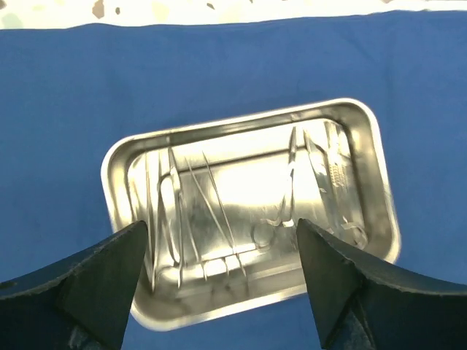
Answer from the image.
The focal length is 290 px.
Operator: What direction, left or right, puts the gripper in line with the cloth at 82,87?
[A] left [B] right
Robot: A
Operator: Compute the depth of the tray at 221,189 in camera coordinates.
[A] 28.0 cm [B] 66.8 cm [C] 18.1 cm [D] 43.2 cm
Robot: A
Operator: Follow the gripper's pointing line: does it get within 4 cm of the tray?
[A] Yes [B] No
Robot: B
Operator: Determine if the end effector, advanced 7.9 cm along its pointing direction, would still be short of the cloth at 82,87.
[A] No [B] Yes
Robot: B
